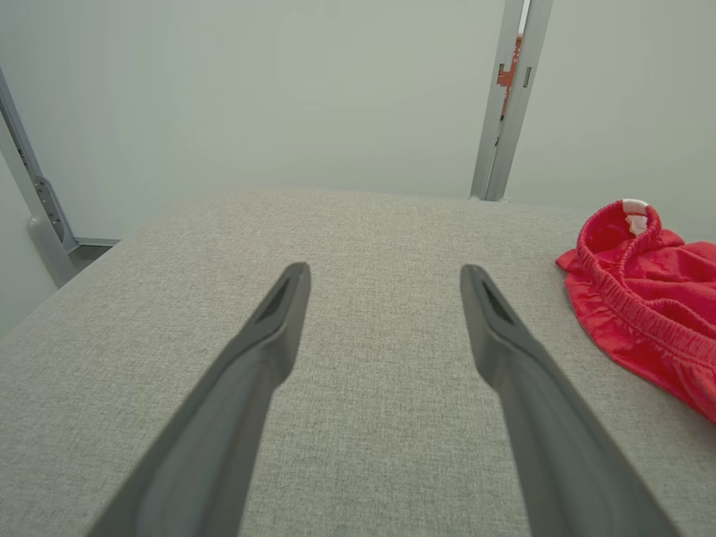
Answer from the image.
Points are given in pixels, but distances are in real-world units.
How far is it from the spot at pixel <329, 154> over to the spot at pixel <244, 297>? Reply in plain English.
Just about 53.4 cm.
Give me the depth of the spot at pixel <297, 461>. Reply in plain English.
The spot at pixel <297, 461> sits about 19.3 cm away.
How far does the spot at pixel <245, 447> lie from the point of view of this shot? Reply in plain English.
6.9 cm from the camera.
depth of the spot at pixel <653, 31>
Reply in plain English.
57.2 cm or so.
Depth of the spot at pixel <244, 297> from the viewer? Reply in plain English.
About 29.1 cm from the camera.
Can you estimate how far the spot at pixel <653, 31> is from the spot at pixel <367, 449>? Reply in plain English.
It comes to 80.5 cm.
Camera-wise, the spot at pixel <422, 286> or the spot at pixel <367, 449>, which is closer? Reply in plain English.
Should be the spot at pixel <367, 449>.
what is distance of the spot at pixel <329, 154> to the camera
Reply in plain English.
75.6 cm from the camera.
